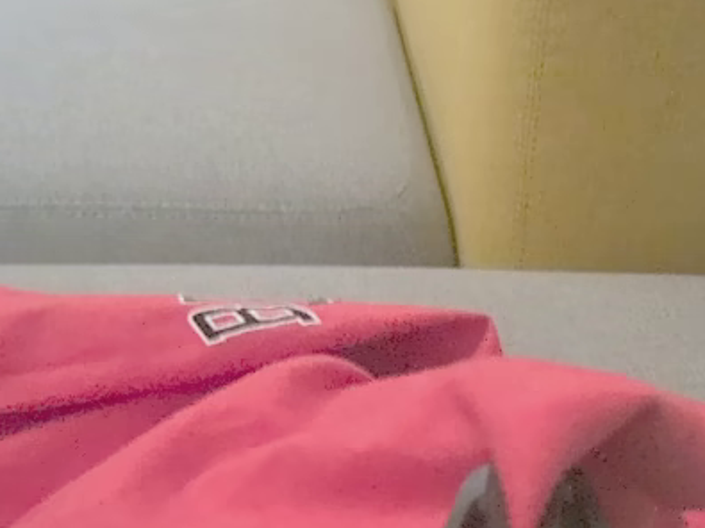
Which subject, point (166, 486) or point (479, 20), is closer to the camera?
point (166, 486)

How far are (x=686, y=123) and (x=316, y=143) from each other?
0.874ft

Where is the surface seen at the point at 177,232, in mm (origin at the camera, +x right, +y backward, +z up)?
(-110, -605, 17)

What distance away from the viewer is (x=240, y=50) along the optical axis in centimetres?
83.7

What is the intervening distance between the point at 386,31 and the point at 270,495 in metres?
0.999

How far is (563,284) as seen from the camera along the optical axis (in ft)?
1.451

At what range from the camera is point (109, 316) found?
0.207 m

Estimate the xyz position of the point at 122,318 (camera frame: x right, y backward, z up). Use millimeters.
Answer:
(-50, -206, -13)

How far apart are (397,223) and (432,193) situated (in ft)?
0.191

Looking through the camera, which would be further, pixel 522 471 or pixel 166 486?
pixel 166 486

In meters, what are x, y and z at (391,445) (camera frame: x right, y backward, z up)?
(0.005, -0.120, -0.025)

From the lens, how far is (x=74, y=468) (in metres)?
0.187

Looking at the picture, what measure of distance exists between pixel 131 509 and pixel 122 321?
75 millimetres

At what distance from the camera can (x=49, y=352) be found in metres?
0.201

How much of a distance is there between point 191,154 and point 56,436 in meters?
0.461

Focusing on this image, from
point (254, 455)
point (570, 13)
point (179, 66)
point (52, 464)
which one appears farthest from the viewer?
point (179, 66)

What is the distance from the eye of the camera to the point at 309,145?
66.3cm

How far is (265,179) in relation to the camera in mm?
626

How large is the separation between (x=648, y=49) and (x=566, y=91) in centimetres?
5.1

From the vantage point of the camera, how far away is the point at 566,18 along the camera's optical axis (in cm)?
50.4

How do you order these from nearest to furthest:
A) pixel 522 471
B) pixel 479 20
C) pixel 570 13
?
pixel 522 471, pixel 570 13, pixel 479 20

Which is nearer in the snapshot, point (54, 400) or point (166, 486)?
point (166, 486)

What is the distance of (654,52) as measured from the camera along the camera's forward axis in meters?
0.498
